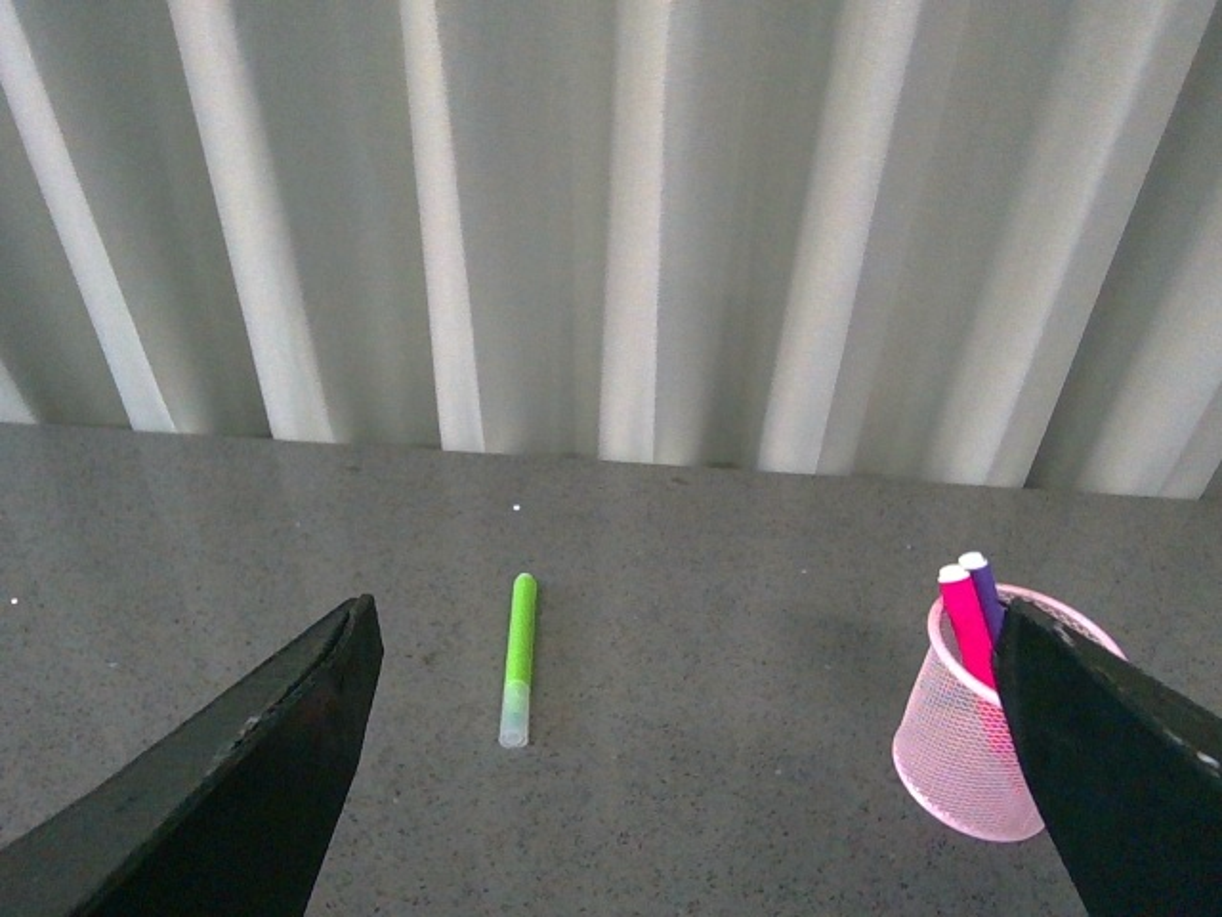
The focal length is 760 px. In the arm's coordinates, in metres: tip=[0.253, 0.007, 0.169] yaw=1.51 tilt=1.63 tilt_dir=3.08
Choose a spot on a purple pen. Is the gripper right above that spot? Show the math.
Purple pen: pixel (974, 562)
Spot straight below the gripper: below the image
Gap right in the image ≈ 0.175 m
Gap up in the image ≈ 0.235 m
Image right, in the arm's axes = (cos(yaw), sin(yaw)) = (cos(1.51), sin(1.51)) = (0.061, 0.998)
Image up, in the arm's axes = (-sin(yaw), cos(yaw)) = (-0.998, 0.061)
Move = gap right × image right + gap up × image up = 0.175 × (0.061, 0.998) + 0.235 × (-0.998, 0.061) = (-0.224, 0.189) m
Goal = tip + move = (0.253, 0.007) + (-0.224, 0.189) = (0.029, 0.196) m
Length of the move = √((-0.224)² + 0.189²) = 0.293 m
Lined up (within 0.02 m)? 0.293 ≥ 0.02, so no
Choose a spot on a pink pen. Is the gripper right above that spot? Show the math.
Pink pen: pixel (961, 602)
Spot straight below the gripper: below the image
Gap right in the image ≈ 0.167 m
Gap up in the image ≈ 0.222 m
Image right, in the arm's axes = (cos(yaw), sin(yaw)) = (cos(1.51), sin(1.51)) = (0.061, 0.998)
Image up, in the arm's axes = (-sin(yaw), cos(yaw)) = (-0.998, 0.061)
Move = gap right × image right + gap up × image up = 0.167 × (0.061, 0.998) + 0.222 × (-0.998, 0.061) = (-0.211, 0.180) m
Goal = tip + move = (0.253, 0.007) + (-0.211, 0.180) = (0.042, 0.187) m
Length of the move = √((-0.211)² + 0.180²) = 0.277 m
Lined up (within 0.02 m)? 0.277 ≥ 0.02, so no
